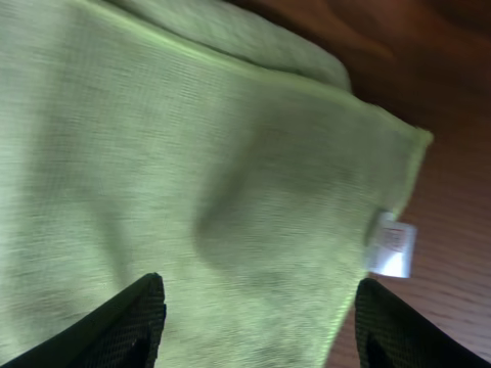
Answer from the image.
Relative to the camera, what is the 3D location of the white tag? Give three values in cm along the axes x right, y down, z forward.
(6.1, 3.2, 15.4)

